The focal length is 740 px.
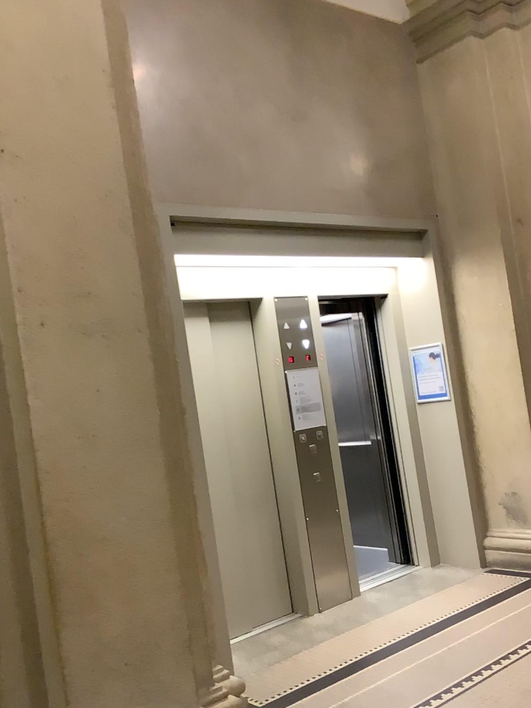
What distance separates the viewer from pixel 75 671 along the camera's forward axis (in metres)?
2.73

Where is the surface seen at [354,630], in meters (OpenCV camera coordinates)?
(0.54, 1.70, 4.51)

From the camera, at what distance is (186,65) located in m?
4.49

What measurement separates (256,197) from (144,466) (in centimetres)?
228

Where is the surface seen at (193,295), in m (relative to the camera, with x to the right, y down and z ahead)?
(-0.44, -0.36, 4.59)

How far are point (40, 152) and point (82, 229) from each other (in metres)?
0.32

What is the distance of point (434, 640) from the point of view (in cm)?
414

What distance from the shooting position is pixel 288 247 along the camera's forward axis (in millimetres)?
4917

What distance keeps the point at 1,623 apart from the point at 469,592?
3.28 meters

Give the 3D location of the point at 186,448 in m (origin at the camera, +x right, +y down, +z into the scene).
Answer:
(-0.37, 0.44, 3.43)

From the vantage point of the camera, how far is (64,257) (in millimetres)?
2897

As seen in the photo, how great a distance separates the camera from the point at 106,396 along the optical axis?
2.93 metres

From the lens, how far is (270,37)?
499 cm

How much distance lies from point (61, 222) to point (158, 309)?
1.95 feet

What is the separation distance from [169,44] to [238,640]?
362 cm

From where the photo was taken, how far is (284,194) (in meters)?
4.87

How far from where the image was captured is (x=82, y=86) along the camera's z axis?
3064 mm
